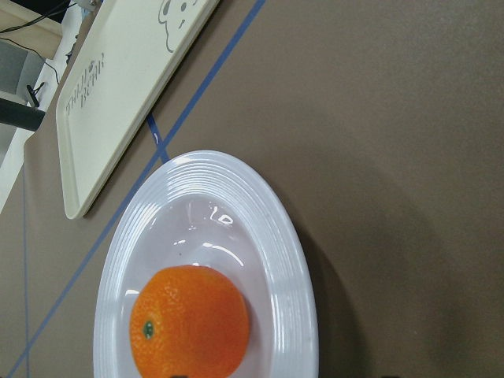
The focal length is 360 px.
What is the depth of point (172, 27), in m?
0.374
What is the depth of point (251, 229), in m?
0.194
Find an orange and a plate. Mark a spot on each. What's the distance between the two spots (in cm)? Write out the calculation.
Orange: at (190, 316), depth ≈ 18.8 cm
Plate: at (205, 210), depth ≈ 24.0 cm
Difference across the image ≈ 5.2 cm
Depth difference = 24.0 − 18.8 = 5.2 cm
Straight-line distance = √(difference across the image² + depth difference²) = √(5.2² + 5.2²) = 7.4 cm
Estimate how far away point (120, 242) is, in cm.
29.2
